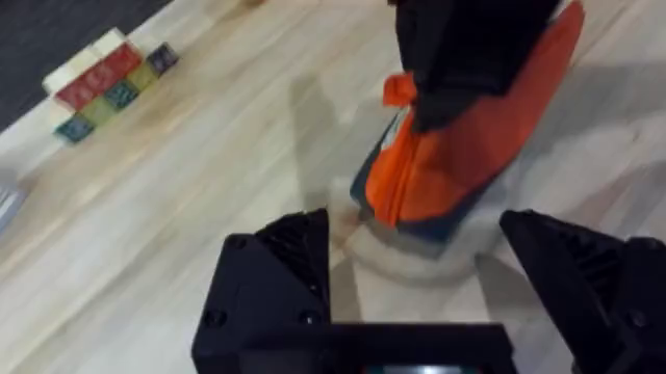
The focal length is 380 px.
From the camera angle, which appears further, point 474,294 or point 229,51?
point 229,51

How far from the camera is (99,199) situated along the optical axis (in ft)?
1.258

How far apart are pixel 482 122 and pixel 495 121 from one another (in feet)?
0.047

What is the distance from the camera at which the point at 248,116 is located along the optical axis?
15.59 inches

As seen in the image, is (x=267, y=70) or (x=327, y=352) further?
(x=267, y=70)

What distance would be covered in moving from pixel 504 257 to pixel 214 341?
242mm

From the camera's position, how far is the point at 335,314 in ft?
0.965

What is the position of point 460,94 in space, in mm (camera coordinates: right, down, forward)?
(53, -39, 153)

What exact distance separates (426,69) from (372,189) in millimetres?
110

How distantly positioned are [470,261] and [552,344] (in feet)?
0.245

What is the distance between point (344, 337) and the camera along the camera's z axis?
10.6cm

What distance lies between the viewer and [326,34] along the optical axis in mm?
427

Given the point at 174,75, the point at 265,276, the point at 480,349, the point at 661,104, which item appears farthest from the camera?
the point at 174,75

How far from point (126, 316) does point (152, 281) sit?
0.034 m

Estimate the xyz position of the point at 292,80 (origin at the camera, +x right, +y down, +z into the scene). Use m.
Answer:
(-0.040, -0.118, 0.407)

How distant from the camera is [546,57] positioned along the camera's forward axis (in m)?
0.241

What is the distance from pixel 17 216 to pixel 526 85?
0.485 meters

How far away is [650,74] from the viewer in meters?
0.334

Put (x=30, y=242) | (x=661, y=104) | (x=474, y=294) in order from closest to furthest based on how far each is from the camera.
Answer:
1. (x=474, y=294)
2. (x=661, y=104)
3. (x=30, y=242)

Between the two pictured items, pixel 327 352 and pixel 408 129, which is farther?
pixel 408 129

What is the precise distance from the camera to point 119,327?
31.9 centimetres

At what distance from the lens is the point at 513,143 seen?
26.1 cm

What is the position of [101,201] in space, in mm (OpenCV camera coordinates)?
(-231, 10, 382)
